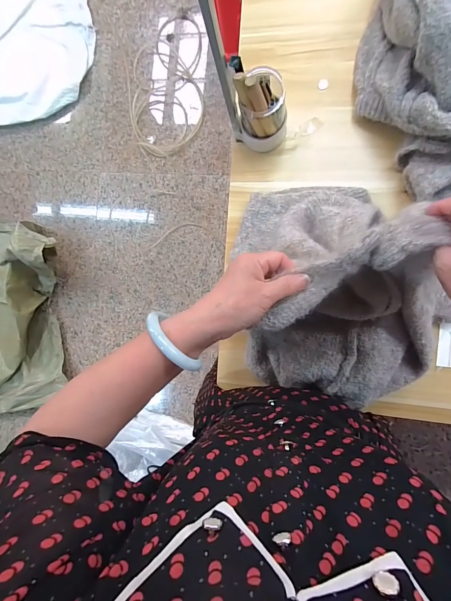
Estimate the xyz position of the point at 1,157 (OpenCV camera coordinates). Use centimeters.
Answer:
(-109.6, -69.9, 149.7)

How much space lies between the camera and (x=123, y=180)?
4.546ft

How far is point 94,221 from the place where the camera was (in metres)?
1.422

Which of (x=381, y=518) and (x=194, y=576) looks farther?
(x=381, y=518)

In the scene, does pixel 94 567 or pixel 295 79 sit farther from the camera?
pixel 295 79

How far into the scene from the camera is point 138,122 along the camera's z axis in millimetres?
1355

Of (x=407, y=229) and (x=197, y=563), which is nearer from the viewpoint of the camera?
(x=197, y=563)

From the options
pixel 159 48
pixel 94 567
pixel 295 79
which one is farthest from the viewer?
pixel 159 48

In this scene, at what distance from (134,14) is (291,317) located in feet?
5.613

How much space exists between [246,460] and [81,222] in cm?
145.6

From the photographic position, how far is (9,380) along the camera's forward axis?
146.5 centimetres

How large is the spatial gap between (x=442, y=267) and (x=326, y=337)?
225 millimetres

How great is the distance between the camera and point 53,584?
17.0 cm

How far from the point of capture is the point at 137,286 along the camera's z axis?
1.390m

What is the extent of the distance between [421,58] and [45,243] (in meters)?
1.270

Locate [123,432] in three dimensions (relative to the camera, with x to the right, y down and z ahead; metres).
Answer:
(-0.444, 0.575, 1.330)

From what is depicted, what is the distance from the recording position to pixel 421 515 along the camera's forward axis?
201mm

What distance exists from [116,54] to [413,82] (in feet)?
4.596

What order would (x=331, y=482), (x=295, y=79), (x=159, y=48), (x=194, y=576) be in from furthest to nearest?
1. (x=159, y=48)
2. (x=295, y=79)
3. (x=331, y=482)
4. (x=194, y=576)

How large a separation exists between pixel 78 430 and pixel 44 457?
0.112ft

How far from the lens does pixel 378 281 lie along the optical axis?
1.365 ft

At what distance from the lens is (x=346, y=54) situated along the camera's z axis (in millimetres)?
543

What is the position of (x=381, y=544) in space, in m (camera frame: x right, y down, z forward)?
(0.096, 0.150, 0.188)
